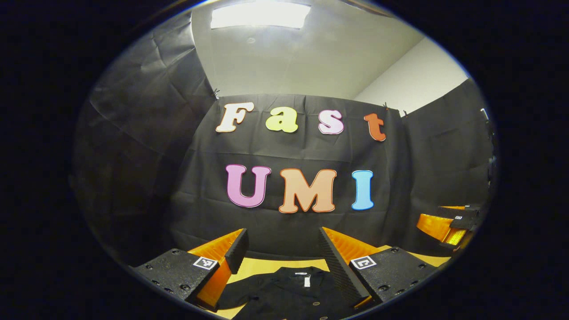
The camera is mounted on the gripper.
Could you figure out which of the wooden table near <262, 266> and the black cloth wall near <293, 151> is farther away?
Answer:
the black cloth wall
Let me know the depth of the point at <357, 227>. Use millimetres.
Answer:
~670mm
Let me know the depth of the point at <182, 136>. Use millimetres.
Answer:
~743mm
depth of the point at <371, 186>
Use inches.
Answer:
~29.5in
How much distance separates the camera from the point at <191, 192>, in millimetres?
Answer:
~777mm
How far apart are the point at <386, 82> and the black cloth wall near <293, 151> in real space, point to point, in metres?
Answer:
~2.094m
